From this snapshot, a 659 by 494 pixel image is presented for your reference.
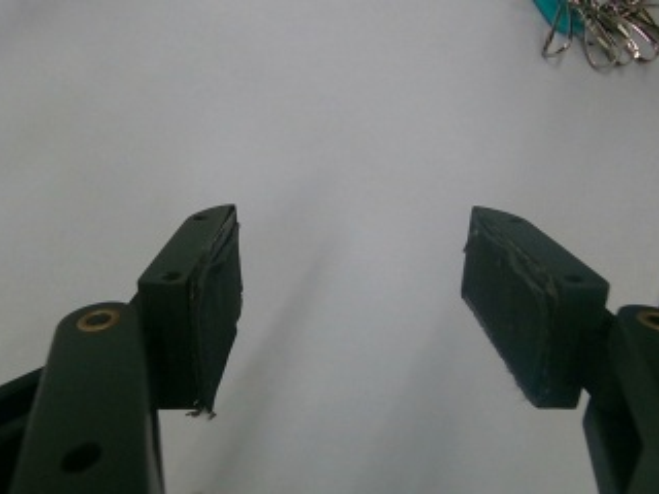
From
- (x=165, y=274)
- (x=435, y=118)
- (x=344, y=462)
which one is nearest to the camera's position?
(x=165, y=274)

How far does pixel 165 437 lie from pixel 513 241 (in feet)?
0.405

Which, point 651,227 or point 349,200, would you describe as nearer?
point 349,200

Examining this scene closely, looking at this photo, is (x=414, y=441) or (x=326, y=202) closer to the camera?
(x=414, y=441)

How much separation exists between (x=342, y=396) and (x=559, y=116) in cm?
16.7

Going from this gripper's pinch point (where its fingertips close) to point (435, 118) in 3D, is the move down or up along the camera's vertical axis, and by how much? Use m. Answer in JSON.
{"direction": "up", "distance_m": 0.054}

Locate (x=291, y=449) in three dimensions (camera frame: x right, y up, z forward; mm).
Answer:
(-13, -69, 152)

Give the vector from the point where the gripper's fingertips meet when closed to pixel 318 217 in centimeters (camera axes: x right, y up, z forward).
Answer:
(-0.8, 0.7, 7.0)

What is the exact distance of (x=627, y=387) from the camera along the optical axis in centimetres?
6.7

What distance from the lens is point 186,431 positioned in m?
0.147

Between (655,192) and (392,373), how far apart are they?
15.8 cm

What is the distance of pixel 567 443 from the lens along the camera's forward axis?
0.170 meters

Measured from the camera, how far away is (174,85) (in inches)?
7.19

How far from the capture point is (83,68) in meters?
0.177

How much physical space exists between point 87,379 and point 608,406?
0.081 m

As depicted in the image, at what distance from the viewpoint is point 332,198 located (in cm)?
18.2

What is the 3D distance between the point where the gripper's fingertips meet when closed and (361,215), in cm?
7.5

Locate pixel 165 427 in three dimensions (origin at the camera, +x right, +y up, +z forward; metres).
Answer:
(-0.054, -0.059, 0.146)

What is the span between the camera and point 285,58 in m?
0.196

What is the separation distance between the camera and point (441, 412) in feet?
0.541

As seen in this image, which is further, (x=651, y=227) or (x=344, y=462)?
(x=651, y=227)

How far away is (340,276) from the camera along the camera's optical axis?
0.173 meters

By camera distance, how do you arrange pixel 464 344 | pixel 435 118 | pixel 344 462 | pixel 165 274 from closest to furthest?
pixel 165 274 → pixel 344 462 → pixel 464 344 → pixel 435 118

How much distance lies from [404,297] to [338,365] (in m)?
0.037

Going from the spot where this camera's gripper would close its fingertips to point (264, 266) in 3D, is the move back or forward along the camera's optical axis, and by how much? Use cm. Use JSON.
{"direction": "forward", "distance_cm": 6.1}

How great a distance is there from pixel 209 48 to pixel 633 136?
0.677 ft

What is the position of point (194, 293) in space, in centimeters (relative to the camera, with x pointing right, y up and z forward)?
(-2.3, -0.8, 7.7)
